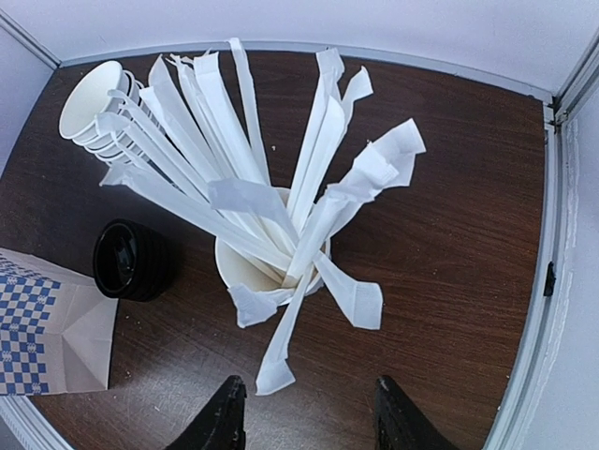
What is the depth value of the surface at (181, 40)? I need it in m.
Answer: About 0.496 m from the camera.
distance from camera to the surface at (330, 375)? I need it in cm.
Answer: I'd say 29.5 cm.
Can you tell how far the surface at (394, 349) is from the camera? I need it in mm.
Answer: 289 mm from the camera.
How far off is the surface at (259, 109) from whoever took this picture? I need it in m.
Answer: Its depth is about 0.403 m.
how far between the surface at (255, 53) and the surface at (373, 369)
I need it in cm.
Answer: Close to 45.5 cm.
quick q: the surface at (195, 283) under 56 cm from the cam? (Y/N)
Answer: Y
